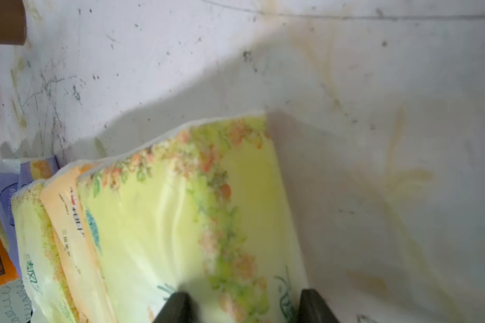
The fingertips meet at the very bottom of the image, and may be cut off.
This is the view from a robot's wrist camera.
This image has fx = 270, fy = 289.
The off-center distance of the brown tape roll from the gripper centerline is 22.2 cm left.
Only counting the approach direction, the brown tape roll is forward of the fingertip plane by 20.7 cm.
Looking through the wrist camera, the vertical separation between the gripper's forward line and the brown tape roll is 9.1 cm up.
